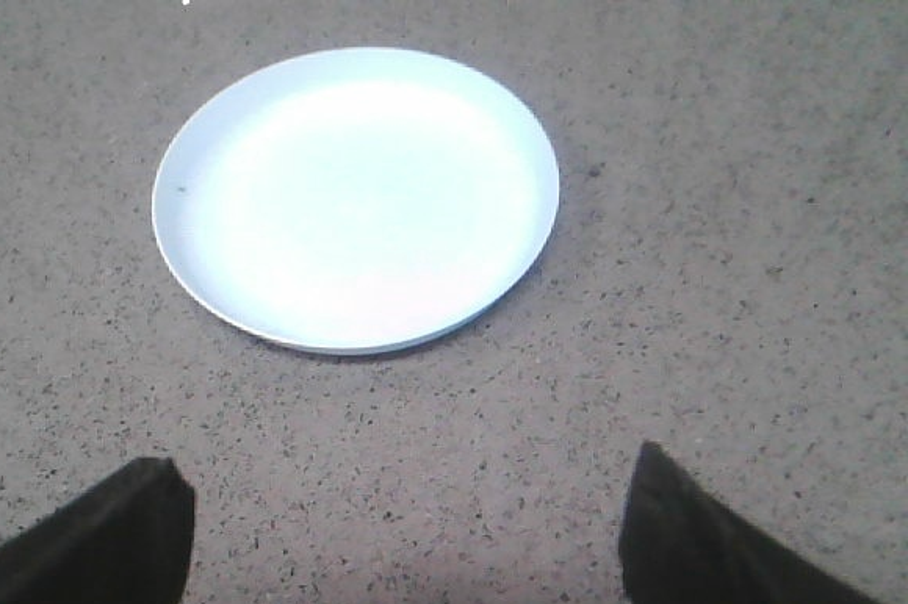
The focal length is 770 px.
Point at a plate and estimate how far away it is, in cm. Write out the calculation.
Position in the image: (356, 196)
Edges: (152, 201), (558, 201)
Apparent size = 558 - 152 = 406 px
Actual size ≈ 18.2 cm
Depth = focal length · actual size / apparent size = 770 · 18.2 / 406 = 34.5 cm
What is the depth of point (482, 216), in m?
0.360
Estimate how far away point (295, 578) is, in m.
0.273
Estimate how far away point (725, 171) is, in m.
0.367
